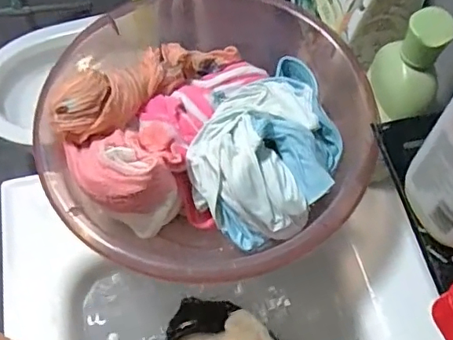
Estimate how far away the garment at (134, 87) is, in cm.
57.9
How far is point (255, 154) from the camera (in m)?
0.507
